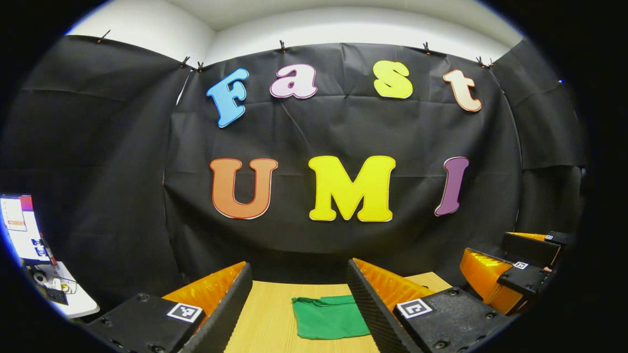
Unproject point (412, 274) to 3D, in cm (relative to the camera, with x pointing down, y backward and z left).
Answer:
(51.1, -62.9, -47.3)

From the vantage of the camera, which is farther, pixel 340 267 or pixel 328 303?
pixel 340 267

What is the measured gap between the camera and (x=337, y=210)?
64.3cm

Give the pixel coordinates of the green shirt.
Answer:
[329, 323]

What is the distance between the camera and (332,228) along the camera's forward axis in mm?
641

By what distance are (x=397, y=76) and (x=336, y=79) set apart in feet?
0.907

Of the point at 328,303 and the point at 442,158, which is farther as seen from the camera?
the point at 442,158

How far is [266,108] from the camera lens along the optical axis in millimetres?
705

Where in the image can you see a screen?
[40,256]

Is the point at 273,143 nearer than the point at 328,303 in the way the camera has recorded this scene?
No

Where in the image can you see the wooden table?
(270, 344)

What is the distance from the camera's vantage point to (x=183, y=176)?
26.59 inches

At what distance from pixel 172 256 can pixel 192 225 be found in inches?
10.70

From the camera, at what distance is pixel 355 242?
2.079ft

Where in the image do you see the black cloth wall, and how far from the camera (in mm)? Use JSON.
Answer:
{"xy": [337, 126], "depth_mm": 659}

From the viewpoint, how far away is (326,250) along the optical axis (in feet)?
2.097

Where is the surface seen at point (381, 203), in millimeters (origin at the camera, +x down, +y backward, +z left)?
(112, -631, -254)

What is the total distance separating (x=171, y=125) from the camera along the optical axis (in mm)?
670

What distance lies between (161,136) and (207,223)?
21.45 inches

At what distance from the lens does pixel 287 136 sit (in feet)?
2.270

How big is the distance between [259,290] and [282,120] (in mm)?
796
